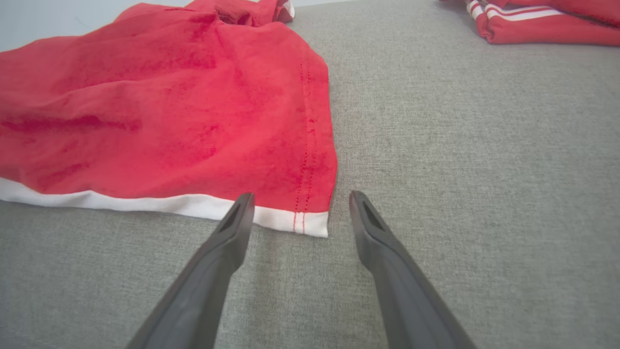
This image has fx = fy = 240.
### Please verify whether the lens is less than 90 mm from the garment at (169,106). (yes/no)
no

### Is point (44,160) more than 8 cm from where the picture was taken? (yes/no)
yes

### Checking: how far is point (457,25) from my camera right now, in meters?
0.229 m

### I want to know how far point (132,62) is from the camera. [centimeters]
17.4 cm

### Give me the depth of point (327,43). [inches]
9.1 in

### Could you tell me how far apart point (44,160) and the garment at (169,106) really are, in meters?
0.098 m

